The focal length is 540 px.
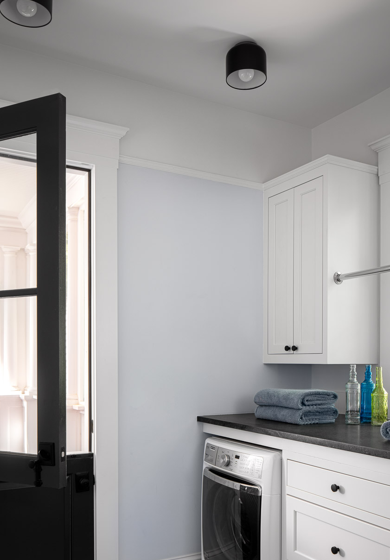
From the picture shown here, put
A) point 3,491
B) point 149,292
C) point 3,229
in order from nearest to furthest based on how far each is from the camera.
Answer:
point 3,229, point 3,491, point 149,292

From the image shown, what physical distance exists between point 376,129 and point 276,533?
213cm

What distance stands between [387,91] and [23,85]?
1.86 meters

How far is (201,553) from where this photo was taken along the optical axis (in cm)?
273

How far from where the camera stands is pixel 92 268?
2644 millimetres

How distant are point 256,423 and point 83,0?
1978mm

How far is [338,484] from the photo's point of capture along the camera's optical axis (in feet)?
6.35

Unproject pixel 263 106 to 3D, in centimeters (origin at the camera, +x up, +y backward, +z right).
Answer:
(100, -315, 39)

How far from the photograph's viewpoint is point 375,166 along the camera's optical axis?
291cm

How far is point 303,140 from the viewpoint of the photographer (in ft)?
11.3

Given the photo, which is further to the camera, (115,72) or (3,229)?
(115,72)

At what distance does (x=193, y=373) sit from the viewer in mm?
2875

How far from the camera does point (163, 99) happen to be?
2.97m

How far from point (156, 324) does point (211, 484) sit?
0.84 m

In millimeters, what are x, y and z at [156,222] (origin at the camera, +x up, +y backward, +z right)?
(302, -2857, -201)

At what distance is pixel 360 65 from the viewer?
268cm

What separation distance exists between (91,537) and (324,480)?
3.96 feet

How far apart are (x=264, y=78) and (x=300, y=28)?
0.26 metres

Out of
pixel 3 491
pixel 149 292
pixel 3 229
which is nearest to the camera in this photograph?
pixel 3 229

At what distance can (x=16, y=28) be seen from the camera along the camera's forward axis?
2.44 metres

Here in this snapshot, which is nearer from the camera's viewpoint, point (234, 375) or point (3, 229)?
point (3, 229)

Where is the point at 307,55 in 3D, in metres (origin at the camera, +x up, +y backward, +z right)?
(1.07, -2.62, 0.54)

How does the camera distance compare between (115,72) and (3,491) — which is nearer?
(3,491)
